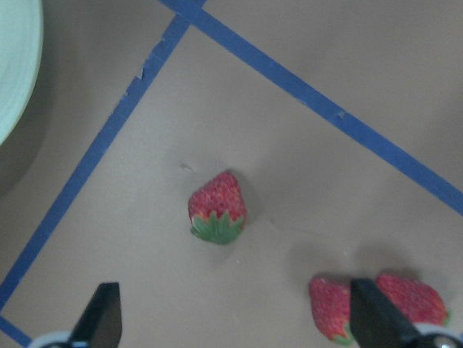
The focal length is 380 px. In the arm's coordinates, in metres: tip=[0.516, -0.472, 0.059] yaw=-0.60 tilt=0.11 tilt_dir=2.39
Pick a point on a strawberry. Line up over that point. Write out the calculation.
Strawberry: pixel (216, 206)
Spot straight below the gripper: (237, 243)
Offset right in the picture ≈ -0.009 m
Offset up in the picture ≈ 0.029 m
Picture right, in the arm's axes = (cos(yaw), sin(yaw)) = (cos(-0.60), sin(-0.60)) = (0.825, -0.565)
Picture up, in the arm's axes = (-sin(yaw), cos(yaw)) = (0.565, 0.825)
Move = offset right * picture right + offset up * picture up = -0.009 * (0.825, -0.565) + 0.029 * (0.565, 0.825) = (0.009, 0.029) m
New position = tip + move = (0.516, -0.472) + (0.009, 0.029) = (0.525, -0.443) m
Length of the move = sqrt(0.009^2 + 0.029^2) = 0.030 m
Already lined up (within 0.02 m)? 0.030 >= 0.02, so no
